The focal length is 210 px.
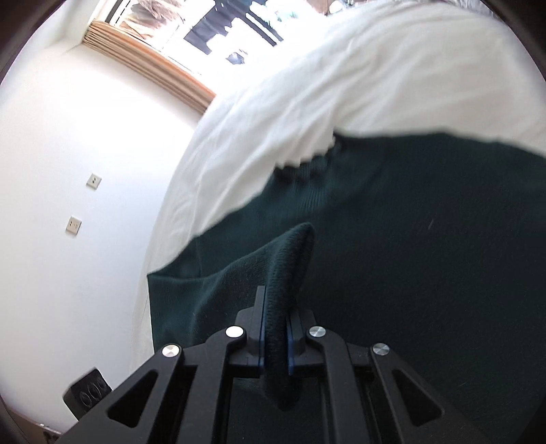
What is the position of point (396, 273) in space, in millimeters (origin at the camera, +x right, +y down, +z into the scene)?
(87, 26, 129)

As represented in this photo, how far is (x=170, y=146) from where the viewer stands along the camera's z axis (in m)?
1.526

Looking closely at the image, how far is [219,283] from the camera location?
0.664 feet

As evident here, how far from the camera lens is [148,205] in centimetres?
126.1

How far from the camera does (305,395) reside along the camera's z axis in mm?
129

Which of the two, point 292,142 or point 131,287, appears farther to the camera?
point 131,287

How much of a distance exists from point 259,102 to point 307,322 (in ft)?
1.756

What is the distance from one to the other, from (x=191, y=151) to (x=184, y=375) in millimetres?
762

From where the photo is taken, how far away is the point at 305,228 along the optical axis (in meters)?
0.123

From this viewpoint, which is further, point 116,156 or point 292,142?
point 116,156

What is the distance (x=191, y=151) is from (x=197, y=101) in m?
1.632

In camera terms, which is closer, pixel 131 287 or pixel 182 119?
pixel 131 287

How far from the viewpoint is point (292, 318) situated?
9.6 cm

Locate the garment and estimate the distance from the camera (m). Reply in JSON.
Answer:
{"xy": [410, 239], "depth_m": 0.129}

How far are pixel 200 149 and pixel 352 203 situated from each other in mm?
599

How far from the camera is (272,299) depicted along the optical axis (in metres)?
0.105

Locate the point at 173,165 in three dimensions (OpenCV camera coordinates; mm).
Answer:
(-827, -592, 1524)

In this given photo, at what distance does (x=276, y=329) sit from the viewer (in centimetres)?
9.3
